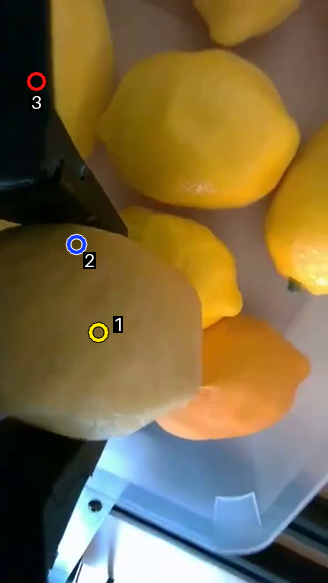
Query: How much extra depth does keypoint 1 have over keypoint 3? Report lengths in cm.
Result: Close to 3 centimeters.
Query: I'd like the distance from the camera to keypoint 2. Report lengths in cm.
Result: It's roughly 7 centimeters from the lens.
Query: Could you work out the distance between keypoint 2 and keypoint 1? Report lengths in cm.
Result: It's about 2 centimeters.
